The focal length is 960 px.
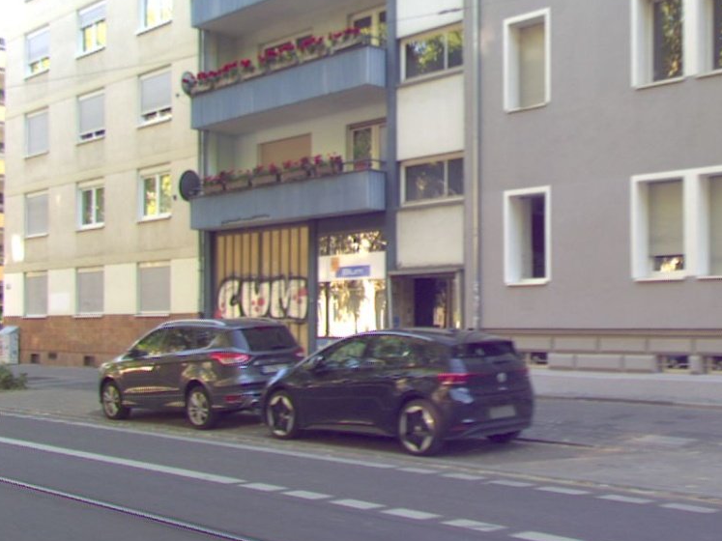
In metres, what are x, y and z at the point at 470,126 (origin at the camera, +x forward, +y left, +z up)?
(19.60, -2.25, 2.86)

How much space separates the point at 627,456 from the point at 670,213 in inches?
240

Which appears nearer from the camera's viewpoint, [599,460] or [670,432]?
[599,460]

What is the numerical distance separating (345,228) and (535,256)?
16.5ft

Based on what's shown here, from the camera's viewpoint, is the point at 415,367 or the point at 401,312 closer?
the point at 415,367

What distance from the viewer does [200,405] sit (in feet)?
51.0

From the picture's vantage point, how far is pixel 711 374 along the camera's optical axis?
51.1 feet

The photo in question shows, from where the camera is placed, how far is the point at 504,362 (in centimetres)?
1225

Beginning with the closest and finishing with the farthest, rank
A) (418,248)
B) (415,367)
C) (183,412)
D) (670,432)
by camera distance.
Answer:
1. (415,367)
2. (670,432)
3. (183,412)
4. (418,248)

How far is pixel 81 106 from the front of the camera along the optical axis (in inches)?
1315

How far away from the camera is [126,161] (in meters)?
30.8

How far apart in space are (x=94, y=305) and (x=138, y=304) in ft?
9.32

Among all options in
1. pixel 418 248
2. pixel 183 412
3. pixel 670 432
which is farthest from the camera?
pixel 418 248

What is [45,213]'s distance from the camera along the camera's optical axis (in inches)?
1383

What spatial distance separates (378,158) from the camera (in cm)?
2222

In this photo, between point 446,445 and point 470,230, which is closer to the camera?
point 446,445

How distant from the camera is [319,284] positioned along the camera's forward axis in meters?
23.4

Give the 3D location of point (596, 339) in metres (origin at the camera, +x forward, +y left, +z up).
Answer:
(17.08, -4.28, -1.21)

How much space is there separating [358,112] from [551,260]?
25.7 ft

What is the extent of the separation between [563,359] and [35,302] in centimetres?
2328

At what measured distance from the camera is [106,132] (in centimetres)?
3184

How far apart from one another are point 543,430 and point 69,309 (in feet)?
75.6

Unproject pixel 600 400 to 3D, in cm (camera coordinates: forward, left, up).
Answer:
(1674, -428, -225)
